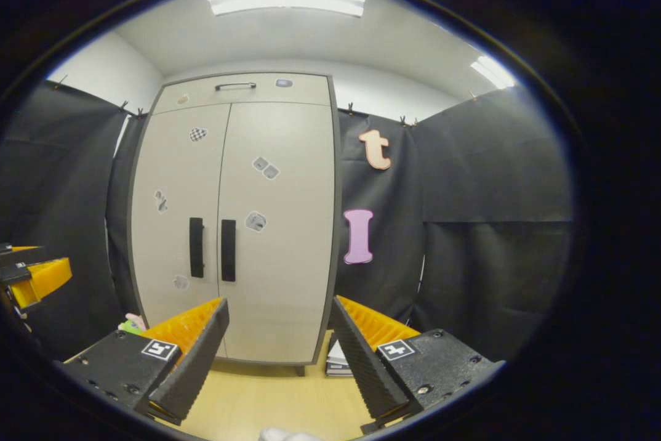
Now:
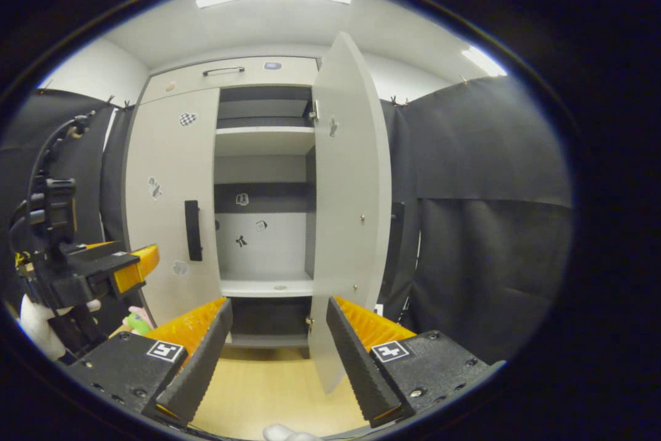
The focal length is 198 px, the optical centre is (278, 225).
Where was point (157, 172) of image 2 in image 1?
[165, 186]
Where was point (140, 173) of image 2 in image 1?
[147, 185]
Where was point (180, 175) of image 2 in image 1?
[187, 191]
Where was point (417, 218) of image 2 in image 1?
[422, 241]
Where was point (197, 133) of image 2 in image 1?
[206, 150]
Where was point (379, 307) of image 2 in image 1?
hidden
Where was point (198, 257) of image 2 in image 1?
[199, 274]
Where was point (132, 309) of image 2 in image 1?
[128, 316]
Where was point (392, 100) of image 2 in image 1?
[402, 120]
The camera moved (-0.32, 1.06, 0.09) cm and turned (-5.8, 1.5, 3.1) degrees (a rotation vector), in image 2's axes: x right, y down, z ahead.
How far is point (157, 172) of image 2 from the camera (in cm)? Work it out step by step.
Same point in image 1: (165, 186)
Lens distortion: too large to triangulate
Depth by eye: about 39.7 cm
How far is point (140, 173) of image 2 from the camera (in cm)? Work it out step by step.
Same point in image 1: (147, 185)
Lens distortion: too large to triangulate
Depth by eye: about 39.3 cm
